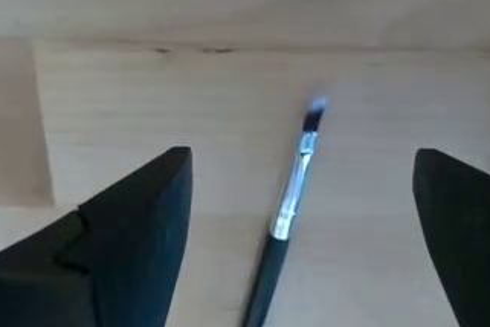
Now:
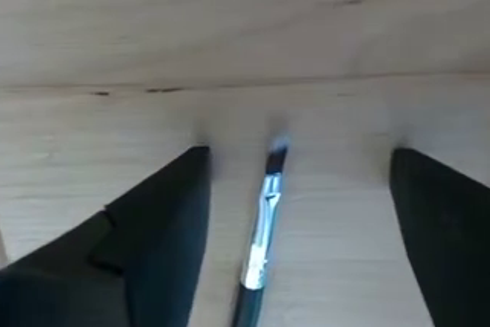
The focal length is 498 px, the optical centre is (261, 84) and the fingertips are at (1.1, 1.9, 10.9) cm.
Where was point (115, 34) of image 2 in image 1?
out of view
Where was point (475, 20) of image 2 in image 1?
out of view
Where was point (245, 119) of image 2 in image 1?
[285, 81]
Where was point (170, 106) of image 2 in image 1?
[221, 65]
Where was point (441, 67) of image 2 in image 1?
[462, 45]
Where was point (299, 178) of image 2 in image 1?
[331, 136]
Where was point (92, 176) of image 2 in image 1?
[145, 127]
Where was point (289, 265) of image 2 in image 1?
[316, 214]
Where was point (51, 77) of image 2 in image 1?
[111, 32]
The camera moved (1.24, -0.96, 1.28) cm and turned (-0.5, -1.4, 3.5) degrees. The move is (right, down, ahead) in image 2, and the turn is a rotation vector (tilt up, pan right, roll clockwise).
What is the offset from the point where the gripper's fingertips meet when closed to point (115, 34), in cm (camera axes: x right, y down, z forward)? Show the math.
Match in image 1: out of view, so can't triangulate
Estimated depth ≈ 10.0 cm
Right of the camera = (x - centre x) · depth / focal length = (115 - 261) · 10.0 / 498 = -2.9 cm
Down from the camera = (y - centre y) · depth / focal length = (34 - 84) · 10.0 / 498 = -1.0 cm
From the fingertips = (right, down, depth) - fingertips = (-2.9, -1.0, 10.0) - (1.1, 1.9, 10.9) = (-4.0, -2.9, -0.9) cm
Between the fingers? no
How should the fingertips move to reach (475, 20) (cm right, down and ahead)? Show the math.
Match in image 1: out of view, so can't triangulate
Estimated depth ≈ 9.7 cm
Right of the camera = (x - centre x) · depth / focal length = (475 - 261) · 9.7 / 498 = 4.2 cm
Down from the camera = (y - centre y) · depth / focal length = (20 - 84) · 9.7 / 498 = -1.2 cm
From the fingertips = (right, down, depth) - fingertips = (4.2, -1.2, 9.7) - (1.1, 1.9, 10.9) = (3.1, -3.1, -1.2) cm
Between the fingers? no
